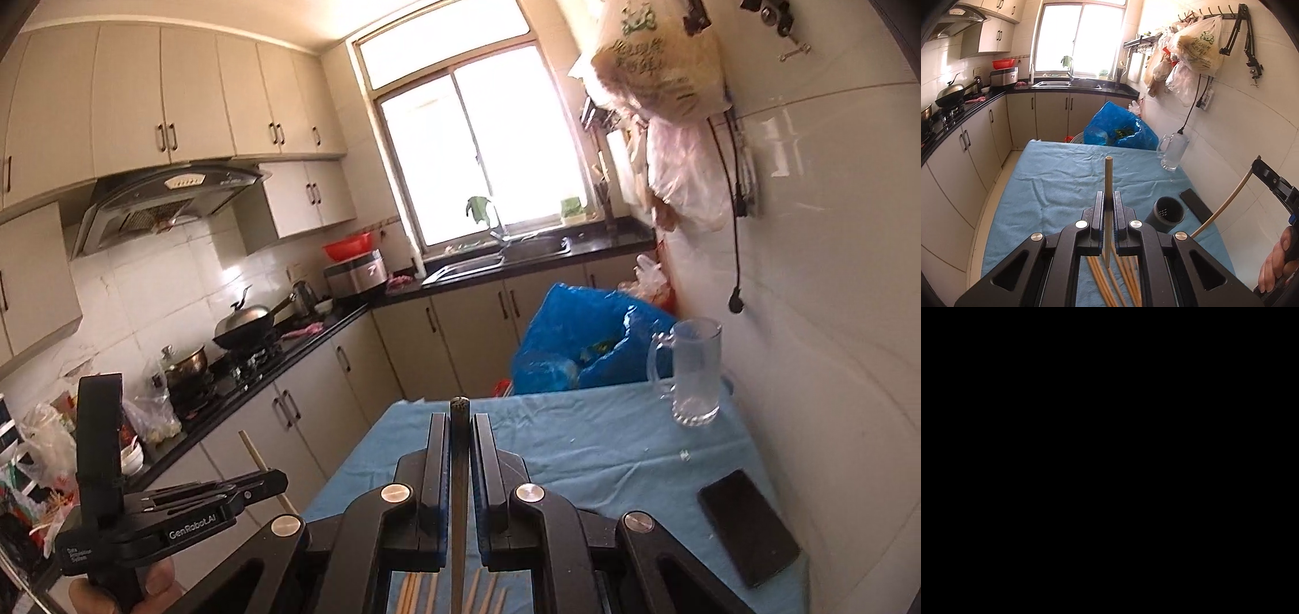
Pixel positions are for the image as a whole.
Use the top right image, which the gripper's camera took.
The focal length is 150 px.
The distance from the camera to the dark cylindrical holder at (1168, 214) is 13.4 in.
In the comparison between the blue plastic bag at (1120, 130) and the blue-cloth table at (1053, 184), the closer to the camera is the blue-cloth table.
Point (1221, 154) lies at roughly 19.7 in from the camera.
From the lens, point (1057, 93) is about 50.6 in away.
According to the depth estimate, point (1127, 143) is 28.4 in from the camera.
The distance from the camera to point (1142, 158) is 25.0 in.
